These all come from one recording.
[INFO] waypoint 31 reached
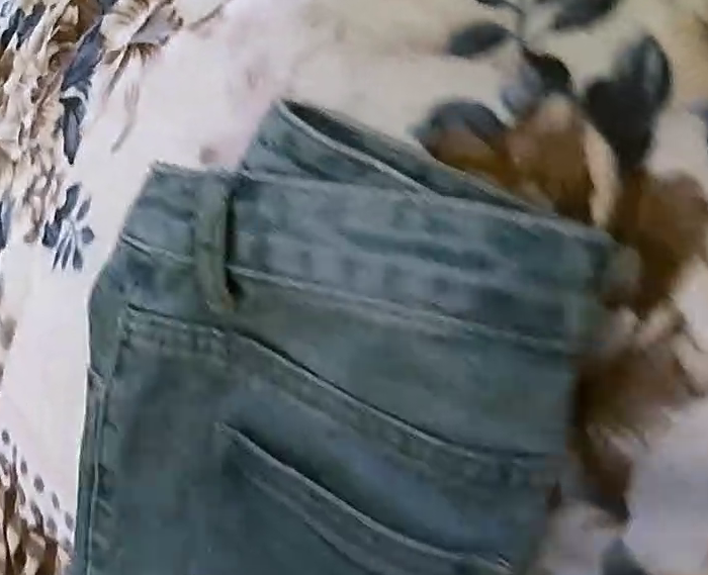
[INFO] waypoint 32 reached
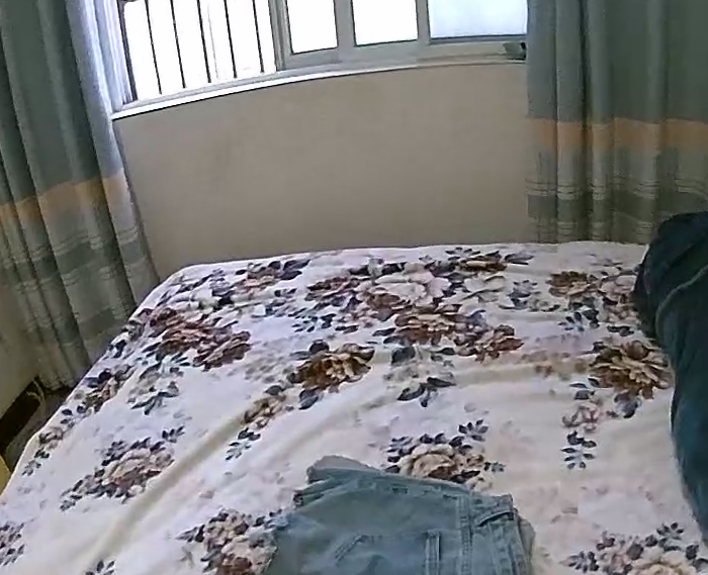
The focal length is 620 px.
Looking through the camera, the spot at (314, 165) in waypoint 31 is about 0.270 m away.
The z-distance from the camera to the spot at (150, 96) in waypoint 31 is 0.385 m.
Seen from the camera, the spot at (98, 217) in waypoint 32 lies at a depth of 1.911 m.
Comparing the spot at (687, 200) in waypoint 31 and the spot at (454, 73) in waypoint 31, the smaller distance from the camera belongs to the spot at (687, 200) in waypoint 31.
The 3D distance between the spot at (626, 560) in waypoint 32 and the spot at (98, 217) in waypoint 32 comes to 1.800 m.
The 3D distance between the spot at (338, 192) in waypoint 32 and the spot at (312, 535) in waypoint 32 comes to 1.328 m.
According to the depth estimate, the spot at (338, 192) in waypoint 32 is 1.889 m from the camera.
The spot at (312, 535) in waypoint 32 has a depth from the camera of 0.694 m.
